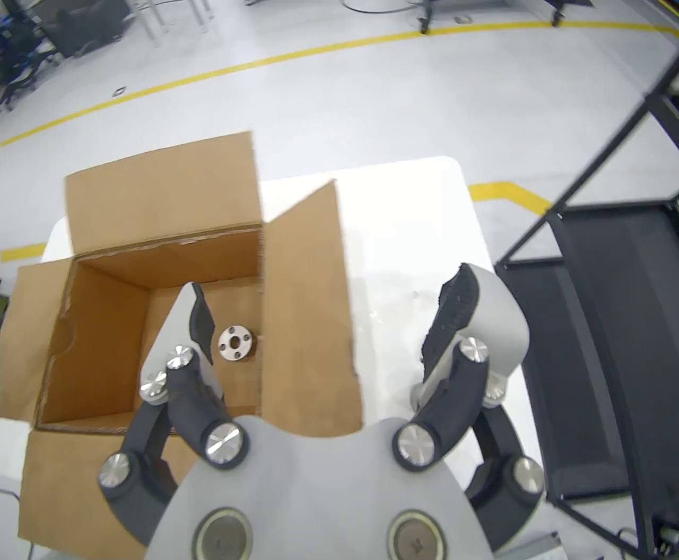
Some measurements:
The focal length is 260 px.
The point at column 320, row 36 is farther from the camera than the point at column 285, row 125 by 0.35 m.
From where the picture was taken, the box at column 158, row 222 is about 0.33 m away.
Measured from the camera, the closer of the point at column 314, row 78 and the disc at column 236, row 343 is the disc at column 236, row 343.
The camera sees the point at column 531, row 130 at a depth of 1.21 m.
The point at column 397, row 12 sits 1.87 m from the camera.
